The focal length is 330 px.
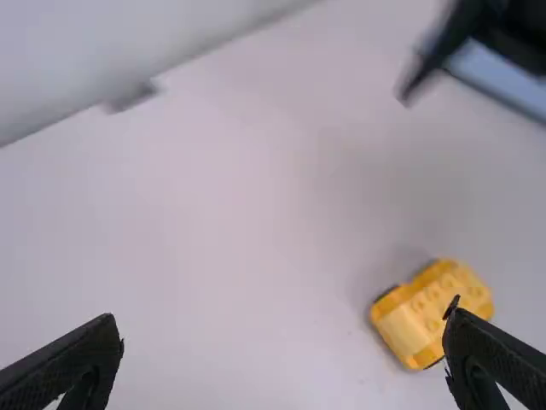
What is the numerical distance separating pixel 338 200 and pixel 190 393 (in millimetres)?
214

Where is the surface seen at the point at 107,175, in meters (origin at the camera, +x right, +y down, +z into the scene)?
(-0.172, -0.032, 0.329)

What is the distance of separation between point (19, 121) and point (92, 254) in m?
0.202

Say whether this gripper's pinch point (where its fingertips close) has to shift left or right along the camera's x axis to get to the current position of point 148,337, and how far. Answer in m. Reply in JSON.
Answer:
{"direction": "left", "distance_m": 0.100}

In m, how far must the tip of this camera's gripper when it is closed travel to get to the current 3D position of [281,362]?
0.176

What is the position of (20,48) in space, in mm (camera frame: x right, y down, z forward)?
(-254, -157, 324)

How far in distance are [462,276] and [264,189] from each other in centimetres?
19.3

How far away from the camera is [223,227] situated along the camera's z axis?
0.309m

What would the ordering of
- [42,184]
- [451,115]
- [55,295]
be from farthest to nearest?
[451,115], [42,184], [55,295]

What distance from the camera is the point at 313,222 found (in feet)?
1.061

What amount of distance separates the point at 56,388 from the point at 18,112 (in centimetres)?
39.9

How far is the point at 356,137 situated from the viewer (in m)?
0.394

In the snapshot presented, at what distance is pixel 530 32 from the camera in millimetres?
190

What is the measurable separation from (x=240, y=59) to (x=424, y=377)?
1.396 feet

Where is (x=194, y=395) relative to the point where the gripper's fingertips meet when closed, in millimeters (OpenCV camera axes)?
(-61, 97, 138)

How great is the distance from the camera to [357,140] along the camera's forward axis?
39.2cm

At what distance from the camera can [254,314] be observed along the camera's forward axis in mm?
269

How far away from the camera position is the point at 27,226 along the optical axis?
0.951 ft

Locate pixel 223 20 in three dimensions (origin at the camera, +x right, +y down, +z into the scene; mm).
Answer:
(-82, -268, 474)

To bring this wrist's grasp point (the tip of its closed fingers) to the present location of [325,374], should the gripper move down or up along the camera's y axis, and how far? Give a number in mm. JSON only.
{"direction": "down", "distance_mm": 91}

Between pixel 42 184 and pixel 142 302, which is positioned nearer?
pixel 142 302

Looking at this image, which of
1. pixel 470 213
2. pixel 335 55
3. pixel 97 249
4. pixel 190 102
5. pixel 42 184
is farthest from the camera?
pixel 335 55

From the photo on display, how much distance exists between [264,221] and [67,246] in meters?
0.172

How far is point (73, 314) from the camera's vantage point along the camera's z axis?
0.254m

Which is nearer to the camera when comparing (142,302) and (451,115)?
(142,302)

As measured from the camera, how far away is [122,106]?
386mm

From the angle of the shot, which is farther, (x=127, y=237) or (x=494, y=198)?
(x=494, y=198)
